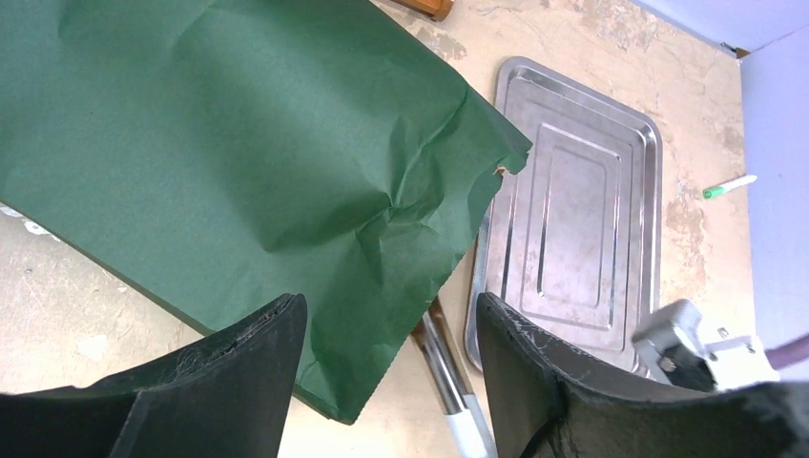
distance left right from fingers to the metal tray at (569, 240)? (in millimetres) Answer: Roughly 187 millimeters to the right for the metal tray.
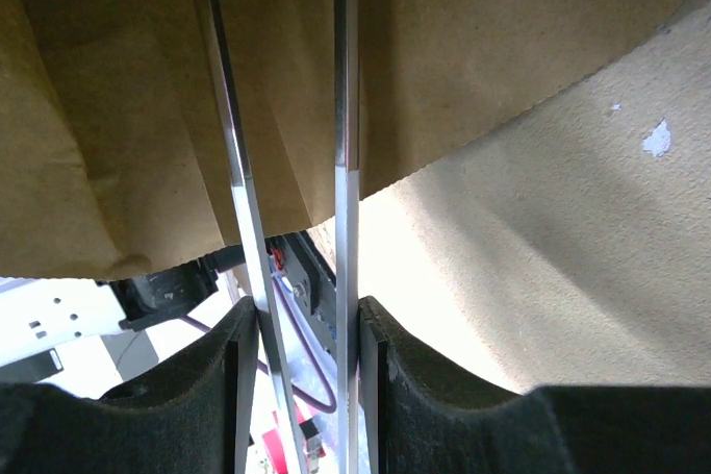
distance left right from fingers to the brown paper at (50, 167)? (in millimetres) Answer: Roughly 70 millimeters to the left for the brown paper.
